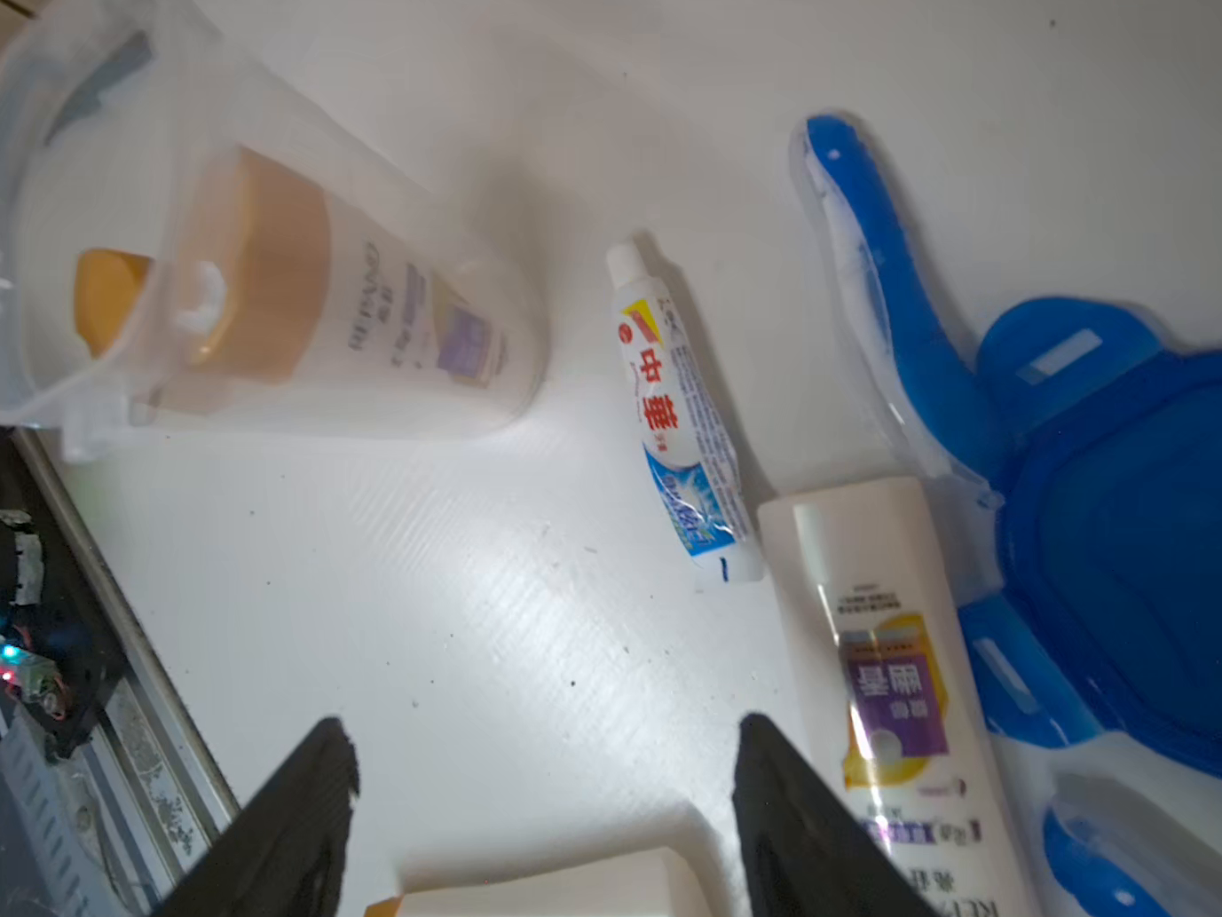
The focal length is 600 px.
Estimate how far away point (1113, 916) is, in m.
0.13
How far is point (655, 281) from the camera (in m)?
0.19
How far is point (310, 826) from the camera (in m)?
0.08
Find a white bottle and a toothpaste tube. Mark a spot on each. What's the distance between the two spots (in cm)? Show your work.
White bottle: at (627, 906), depth ≈ 17.1 cm
Toothpaste tube: at (687, 444), depth ≈ 18.0 cm
Gap across the image ≈ 12.5 cm
Depth gap = 18.0 − 17.1 = 0.9 cm
Distance = √(gap across the image² + depth gap²) = √(12.5² + 0.9²) = 12.5 cm
